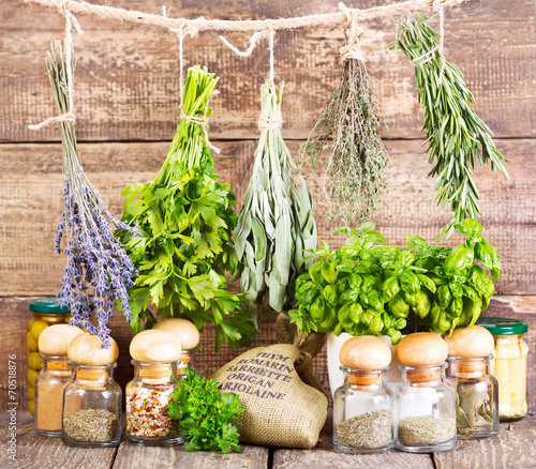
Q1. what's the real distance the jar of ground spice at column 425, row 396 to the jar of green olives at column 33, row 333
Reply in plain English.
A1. Roughly 14.7 inches.

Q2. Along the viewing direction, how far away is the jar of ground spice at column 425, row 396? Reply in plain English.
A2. Roughly 29.9 inches.

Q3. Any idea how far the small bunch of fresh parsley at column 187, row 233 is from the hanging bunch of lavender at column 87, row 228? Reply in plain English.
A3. approx 3.7 inches

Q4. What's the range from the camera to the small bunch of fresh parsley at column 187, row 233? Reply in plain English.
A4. 32.6 inches or so.

